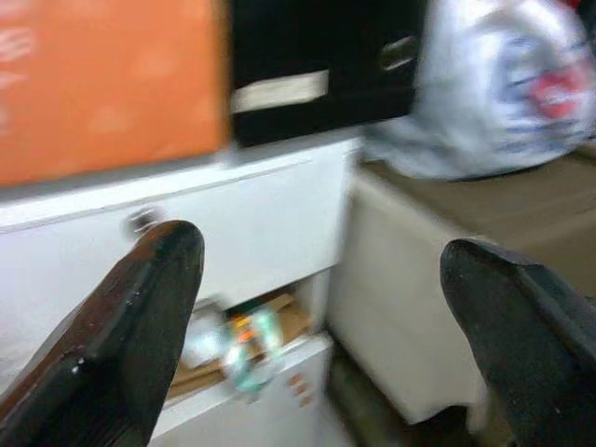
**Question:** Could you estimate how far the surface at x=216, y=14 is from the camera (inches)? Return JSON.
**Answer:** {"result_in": 9.8}

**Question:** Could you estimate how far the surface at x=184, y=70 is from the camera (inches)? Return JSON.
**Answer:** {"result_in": 10.3}

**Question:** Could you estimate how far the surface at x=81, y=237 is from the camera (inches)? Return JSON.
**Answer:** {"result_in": 11.7}

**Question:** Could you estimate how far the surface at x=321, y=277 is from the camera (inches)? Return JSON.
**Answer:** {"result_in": 20.6}

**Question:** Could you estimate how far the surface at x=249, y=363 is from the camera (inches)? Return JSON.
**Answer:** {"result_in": 19.0}

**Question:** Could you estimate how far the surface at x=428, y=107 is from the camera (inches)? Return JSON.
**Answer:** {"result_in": 15.9}

